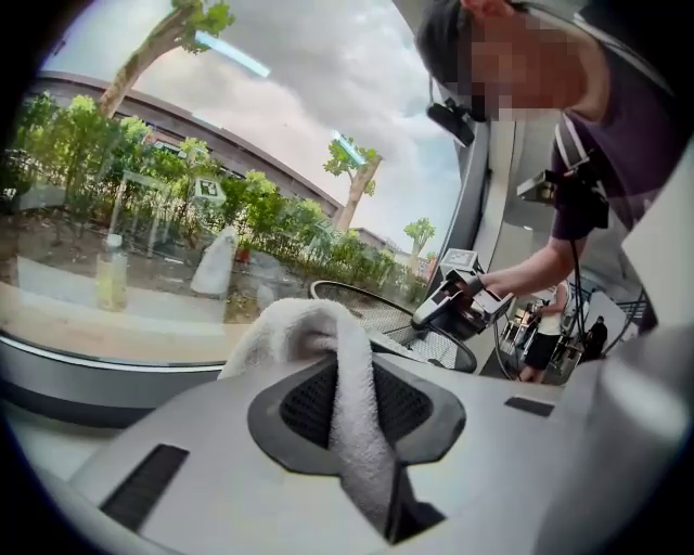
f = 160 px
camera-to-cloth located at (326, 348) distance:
102 millimeters.
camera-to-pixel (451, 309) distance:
269 millimeters.
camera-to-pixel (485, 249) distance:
1378 millimeters.
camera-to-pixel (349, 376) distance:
89 millimeters.
